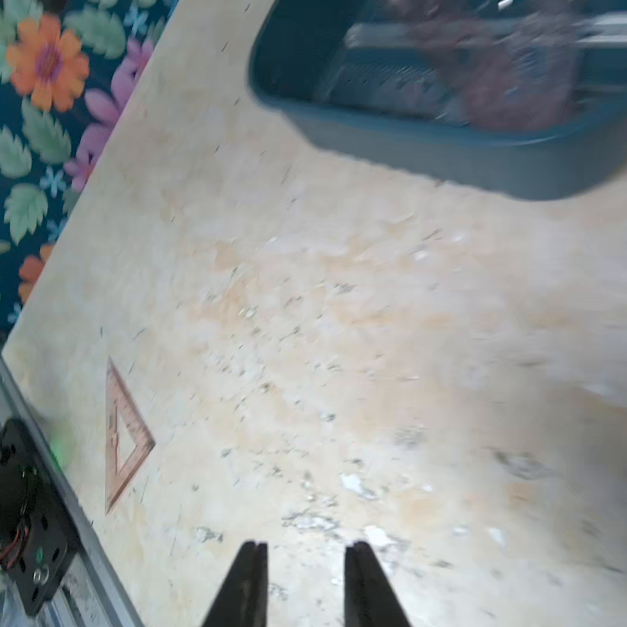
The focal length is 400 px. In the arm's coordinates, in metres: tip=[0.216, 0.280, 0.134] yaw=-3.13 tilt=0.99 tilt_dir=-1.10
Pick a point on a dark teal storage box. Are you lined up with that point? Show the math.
Dark teal storage box: at (551, 163)
Spot straight below the gripper: (444, 538)
Gap right in the image ≈ 0.075 m
Gap up in the image ≈ 0.139 m
Image right, in the arm's axes = (cos(yaw), sin(yaw)) = (cos(-3.13), sin(-3.13)) = (-1.000, -0.012)
Image up, in the arm's axes = (-sin(yaw), cos(yaw)) = (0.012, -1.000)
Move = gap right * image right + gap up * image up = 0.075 * (-1.000, -0.012) + 0.139 * (0.012, -1.000) = (-0.073, -0.140) m
Target = tip + move = (0.216, 0.280) + (-0.073, -0.140) = (0.143, 0.140) m
Length of the move = sqrt((-0.073)^2 + (-0.140)^2) = 0.158 m
Lined up (within 0.02 m)? 0.158 >= 0.02, so no
